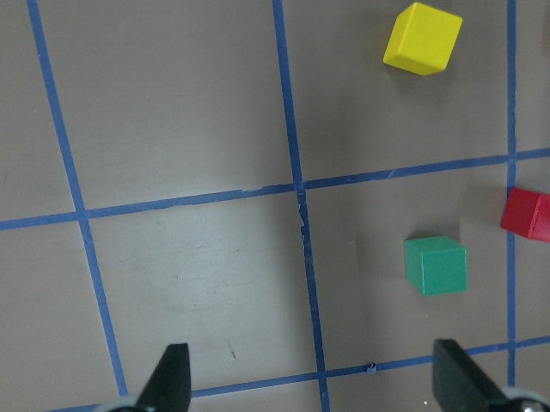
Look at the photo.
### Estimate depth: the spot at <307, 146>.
around 431mm

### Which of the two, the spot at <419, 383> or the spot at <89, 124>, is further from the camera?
the spot at <419, 383>

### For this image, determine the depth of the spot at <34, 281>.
around 446mm

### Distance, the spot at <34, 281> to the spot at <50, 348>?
around 85mm

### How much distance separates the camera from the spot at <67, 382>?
around 474mm

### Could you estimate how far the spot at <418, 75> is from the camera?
around 422mm

